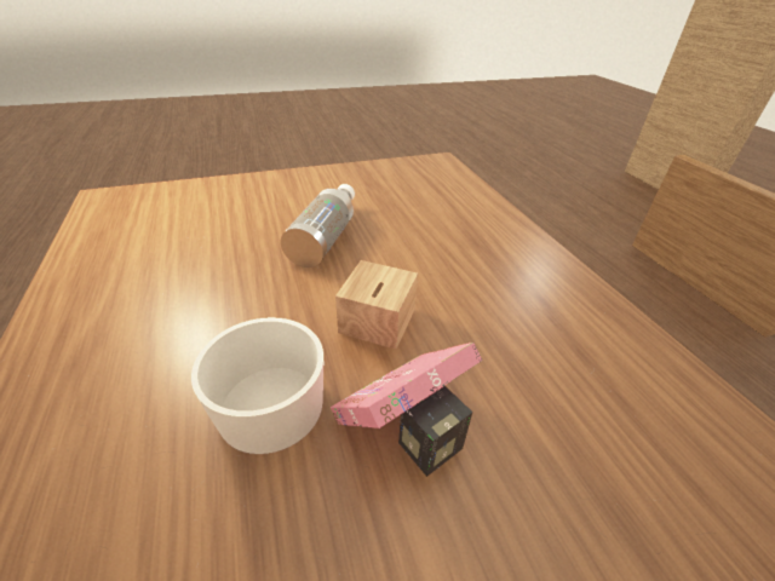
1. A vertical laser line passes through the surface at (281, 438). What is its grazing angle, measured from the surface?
6°
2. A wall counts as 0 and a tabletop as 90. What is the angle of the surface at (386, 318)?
0°
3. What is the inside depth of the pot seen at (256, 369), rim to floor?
6.4 centimetres
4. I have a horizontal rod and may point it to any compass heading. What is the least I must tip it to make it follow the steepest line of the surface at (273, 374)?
2°
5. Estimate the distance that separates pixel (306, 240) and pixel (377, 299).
16.6 centimetres
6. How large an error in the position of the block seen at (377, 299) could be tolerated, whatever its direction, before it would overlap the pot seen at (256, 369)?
6.1 centimetres
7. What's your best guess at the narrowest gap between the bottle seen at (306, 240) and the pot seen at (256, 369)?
17.2 centimetres
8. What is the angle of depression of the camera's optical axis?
39°
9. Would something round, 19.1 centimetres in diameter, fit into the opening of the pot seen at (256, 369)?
no
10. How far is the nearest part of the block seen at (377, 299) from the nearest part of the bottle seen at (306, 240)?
7.7 centimetres
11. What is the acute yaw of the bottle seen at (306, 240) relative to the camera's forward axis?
14°
